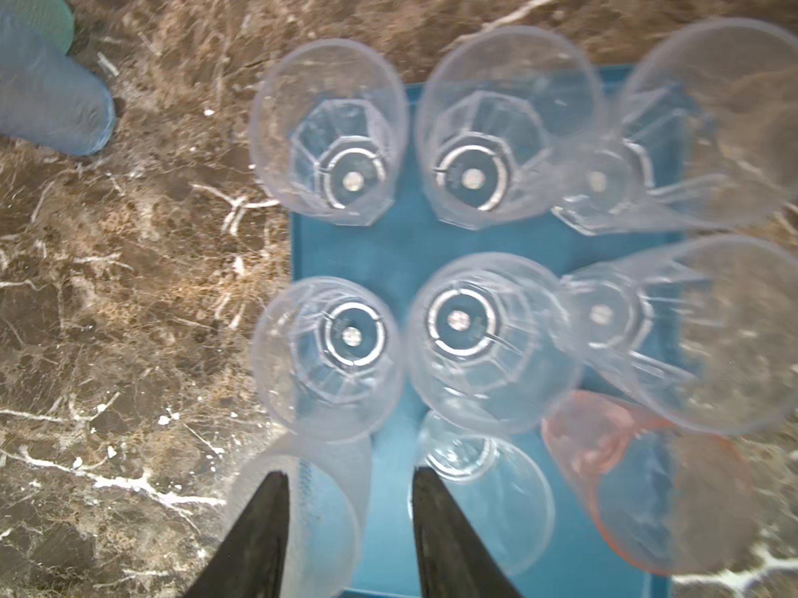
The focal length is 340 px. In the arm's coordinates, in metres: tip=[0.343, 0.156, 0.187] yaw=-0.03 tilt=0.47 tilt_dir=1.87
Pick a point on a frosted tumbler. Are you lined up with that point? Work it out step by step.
Frosted tumbler: pixel (329, 108)
Where the gripper would land: (378, 393)
Error right in the picture ≈ -0.036 m
Error up in the picture ≈ 0.162 m
Picture right, in the arm's axes = (cos(yaw), sin(yaw)) = (cos(-0.03), sin(-0.03)) = (1.000, -0.030)
Picture up, in the arm's axes = (-sin(yaw), cos(yaw)) = (0.030, 1.000)
Move = error right × picture right + error up × picture up = -0.036 × (1.000, -0.030) + 0.162 × (0.030, 1.000) = (-0.031, 0.163) m
Goal = tip + move = (0.343, 0.156) + (-0.031, 0.163) = (0.312, 0.319) m
Distance to move = √((-0.031)² + 0.163²) = 0.166 m
Lined up (within 0.02 m)? 0.166 ≥ 0.02, so no
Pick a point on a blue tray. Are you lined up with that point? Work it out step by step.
Blue tray: pixel (389, 256)
Where the gripper would land: (378, 393)
Error right in the picture ≈ 0.002 m
Error up in the picture ≈ 0.077 m
Picture right, in the arm's axes = (cos(yaw), sin(yaw)) = (cos(-0.03), sin(-0.03)) = (1.000, -0.030)
Picture up, in the arm's axes = (-sin(yaw), cos(yaw)) = (0.030, 1.000)
Move = error right × picture right + error up × picture up = 0.002 × (1.000, -0.030) + 0.077 × (0.030, 1.000) = (0.004, 0.077) m
Goal = tip + move = (0.343, 0.156) + (0.004, 0.077) = (0.347, 0.233) m
Distance to move = √(0.004² + 0.077²) = 0.077 m
Lined up (within 0.02 m)? 0.077 ≥ 0.02, so no
